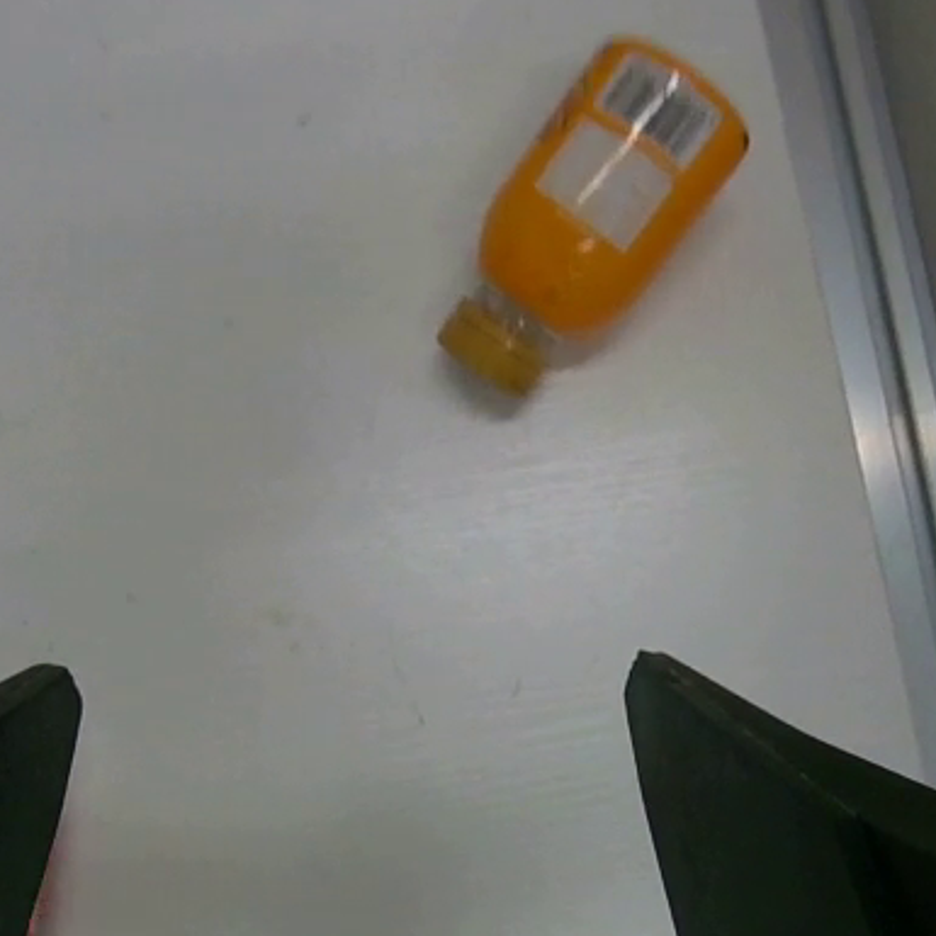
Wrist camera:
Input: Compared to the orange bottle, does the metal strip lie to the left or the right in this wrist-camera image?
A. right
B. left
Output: A
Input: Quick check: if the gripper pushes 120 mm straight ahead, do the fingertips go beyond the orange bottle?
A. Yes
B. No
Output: B
